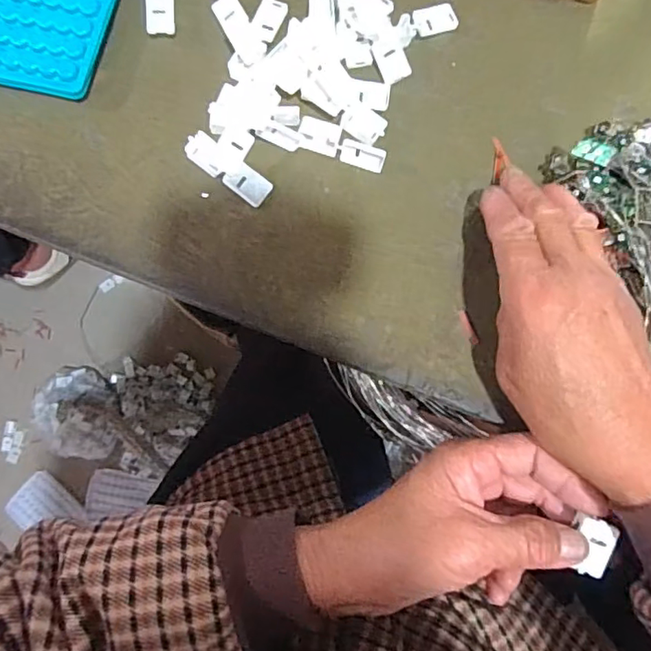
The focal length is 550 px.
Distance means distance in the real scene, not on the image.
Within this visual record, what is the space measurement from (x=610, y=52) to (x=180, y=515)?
38.6 cm

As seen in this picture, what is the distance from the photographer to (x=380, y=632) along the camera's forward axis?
32.9cm

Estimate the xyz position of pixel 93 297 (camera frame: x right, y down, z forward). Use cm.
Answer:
(-43.5, -5.5, 101.2)

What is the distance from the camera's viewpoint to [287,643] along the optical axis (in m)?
0.32

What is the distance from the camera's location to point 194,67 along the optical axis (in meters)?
0.34

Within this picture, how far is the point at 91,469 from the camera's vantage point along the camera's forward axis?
0.96 m

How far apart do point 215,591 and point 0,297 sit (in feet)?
3.09

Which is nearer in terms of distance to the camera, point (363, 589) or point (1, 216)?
point (363, 589)

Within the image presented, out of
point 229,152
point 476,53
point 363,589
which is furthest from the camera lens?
point 476,53

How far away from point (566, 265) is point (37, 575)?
0.30 m

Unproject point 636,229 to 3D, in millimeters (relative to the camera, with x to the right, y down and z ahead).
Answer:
(168, -53, 306)

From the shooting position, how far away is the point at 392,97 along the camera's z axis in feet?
1.12

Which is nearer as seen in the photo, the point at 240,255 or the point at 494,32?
the point at 240,255

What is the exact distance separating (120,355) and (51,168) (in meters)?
0.72

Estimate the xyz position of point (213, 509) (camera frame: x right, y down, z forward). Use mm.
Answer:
(-61, 98, 301)

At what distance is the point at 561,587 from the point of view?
468 millimetres

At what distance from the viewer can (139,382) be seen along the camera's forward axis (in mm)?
984

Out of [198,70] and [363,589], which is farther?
[198,70]

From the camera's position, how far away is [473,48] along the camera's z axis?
0.35 m

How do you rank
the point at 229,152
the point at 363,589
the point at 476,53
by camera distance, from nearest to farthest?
the point at 363,589 < the point at 229,152 < the point at 476,53

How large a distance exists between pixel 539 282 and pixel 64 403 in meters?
0.85

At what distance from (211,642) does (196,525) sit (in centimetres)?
5.1

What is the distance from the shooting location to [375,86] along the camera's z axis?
0.34 metres
